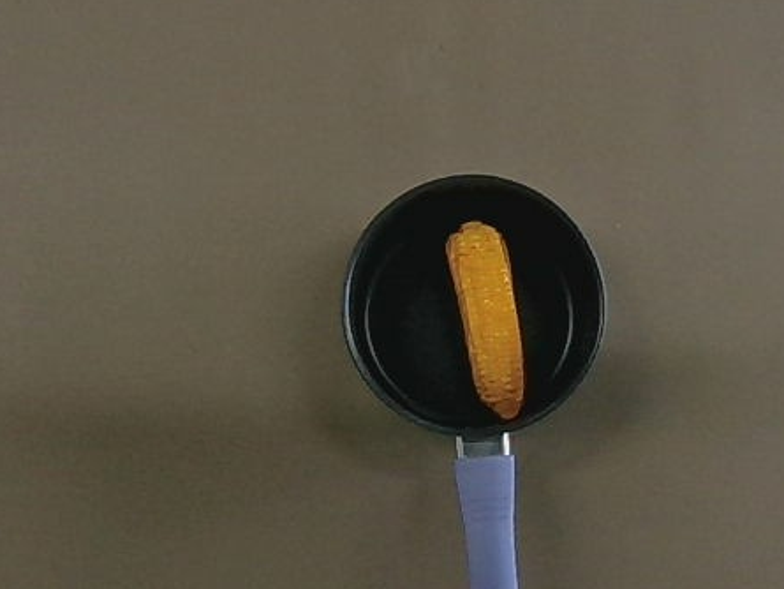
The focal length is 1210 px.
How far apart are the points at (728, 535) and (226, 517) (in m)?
0.357
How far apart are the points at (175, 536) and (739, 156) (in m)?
0.492
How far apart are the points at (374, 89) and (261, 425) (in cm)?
26.0
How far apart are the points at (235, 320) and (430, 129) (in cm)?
20.0
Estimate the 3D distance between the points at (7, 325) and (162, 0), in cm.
26.5
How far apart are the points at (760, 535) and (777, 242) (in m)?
0.212
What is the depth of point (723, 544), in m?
0.854
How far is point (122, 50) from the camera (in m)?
0.897
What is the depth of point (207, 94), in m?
0.895
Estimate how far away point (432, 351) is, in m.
0.870
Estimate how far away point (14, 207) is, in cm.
88.6
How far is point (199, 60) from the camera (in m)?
0.898
